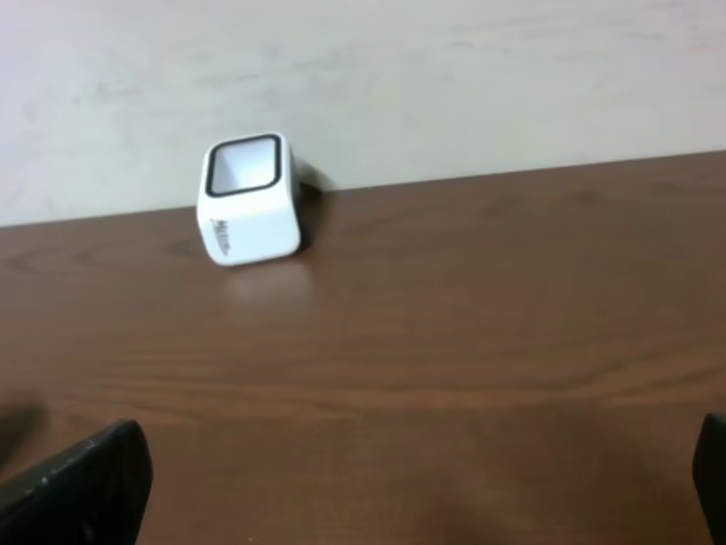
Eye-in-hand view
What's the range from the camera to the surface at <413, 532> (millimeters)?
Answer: That's 254 mm.
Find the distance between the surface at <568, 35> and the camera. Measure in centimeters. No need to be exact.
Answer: The surface at <568, 35> sits about 50 cm away.
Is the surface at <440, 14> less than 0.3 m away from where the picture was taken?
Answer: no
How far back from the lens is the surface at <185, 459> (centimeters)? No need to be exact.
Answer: Depth: 33 cm.
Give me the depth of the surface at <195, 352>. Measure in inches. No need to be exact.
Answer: Roughly 16 in.
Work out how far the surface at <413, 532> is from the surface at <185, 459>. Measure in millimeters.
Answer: roughly 148 mm
